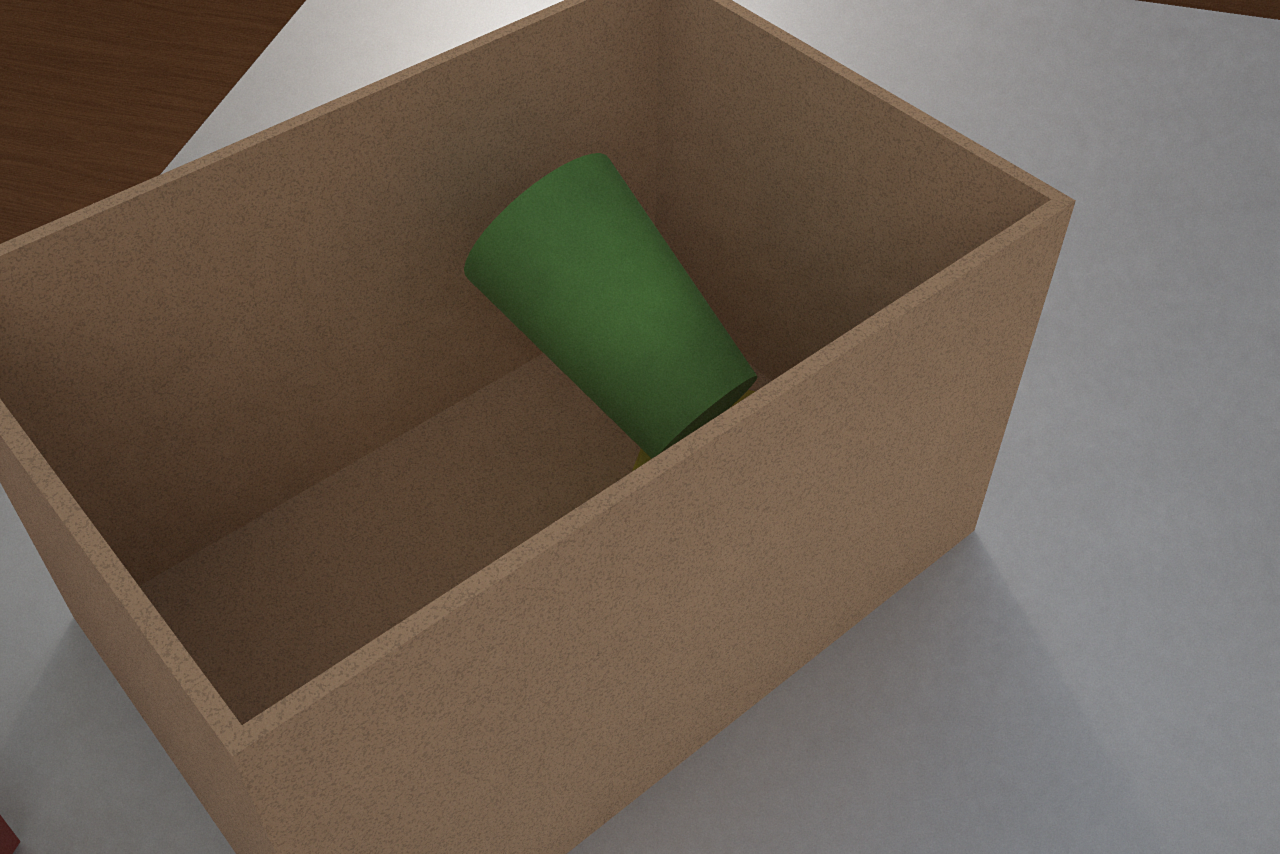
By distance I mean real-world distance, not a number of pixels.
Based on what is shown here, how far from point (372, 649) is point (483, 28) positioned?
0.576 metres

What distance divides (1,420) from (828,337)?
319 mm

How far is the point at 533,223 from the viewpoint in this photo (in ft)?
1.522

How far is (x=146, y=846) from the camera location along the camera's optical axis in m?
0.457

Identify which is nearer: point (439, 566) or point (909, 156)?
point (909, 156)

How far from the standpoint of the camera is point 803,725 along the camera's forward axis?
1.605 ft

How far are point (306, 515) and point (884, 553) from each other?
0.235 m

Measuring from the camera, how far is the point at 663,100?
56.2cm

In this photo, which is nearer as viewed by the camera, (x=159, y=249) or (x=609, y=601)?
(x=609, y=601)

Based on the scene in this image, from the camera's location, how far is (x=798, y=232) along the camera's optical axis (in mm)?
535

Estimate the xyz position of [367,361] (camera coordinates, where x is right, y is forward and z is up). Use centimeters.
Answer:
(-11.0, 53.9, 2.6)

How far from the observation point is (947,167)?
1.488ft

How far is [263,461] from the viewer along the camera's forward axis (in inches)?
20.96

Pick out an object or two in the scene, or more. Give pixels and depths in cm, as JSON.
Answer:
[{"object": "cup", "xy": [610, 303], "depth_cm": 46.2}]

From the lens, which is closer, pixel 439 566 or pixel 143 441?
pixel 143 441

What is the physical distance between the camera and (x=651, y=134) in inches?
22.69

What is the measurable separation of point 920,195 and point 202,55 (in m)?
1.881

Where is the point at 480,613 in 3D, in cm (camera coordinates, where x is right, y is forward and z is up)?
(-3.9, 32.7, -4.6)
